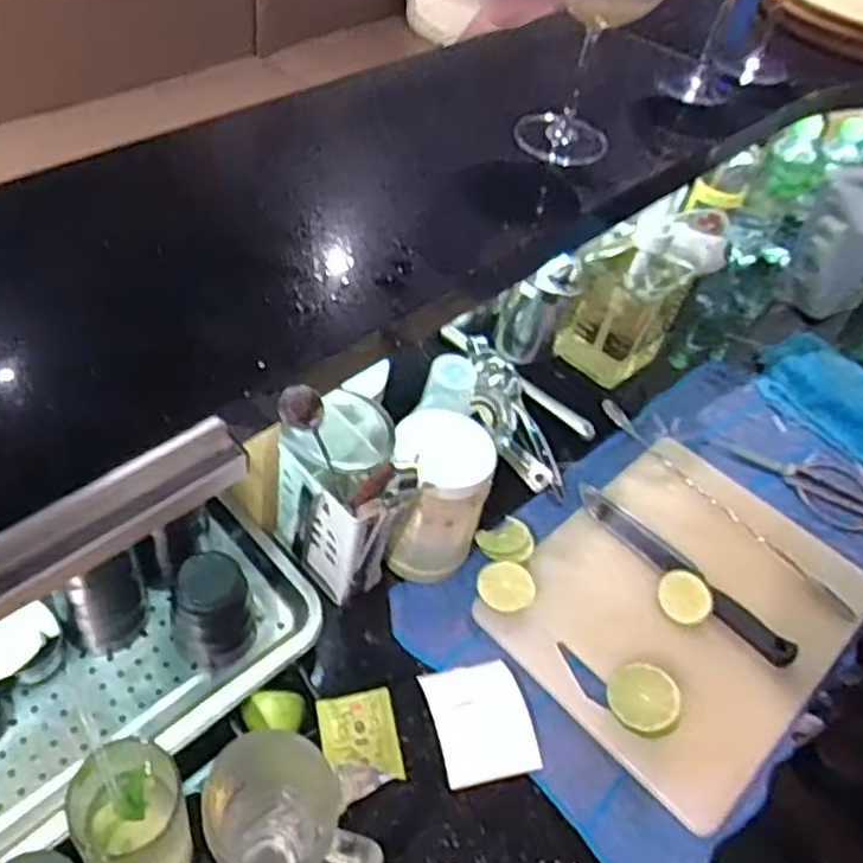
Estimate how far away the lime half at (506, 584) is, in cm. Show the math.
Opposite edges: (476, 587), (536, 587)
True size parallel to the image plane ≈ 5.7 cm
Size in pixels = 536 - 476 = 60 px
Focal length ≈ 760 px
Depth = focal length · true size / size in pixels = 760 · 5.7 / 60 = 72.2 cm
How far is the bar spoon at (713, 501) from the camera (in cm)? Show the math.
Opposite edges: (601, 403), (854, 618)
True size parallel to the image plane ≈ 36.0 cm
Size in pixels = √((854 - 601)² + (618 - 403)²) = 332 px
Depth = focal length · true size / size in pixels = 760 · 36.0 / 332 = 82.4 cm
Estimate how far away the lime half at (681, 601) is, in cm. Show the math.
Opposite edges: (656, 597), (713, 597)
True size parallel to the image plane ≈ 5.4 cm
Size in pixels = 713 - 656 = 57 px
Depth = focal length · true size / size in pixels = 760 · 5.4 / 57 = 72.0 cm
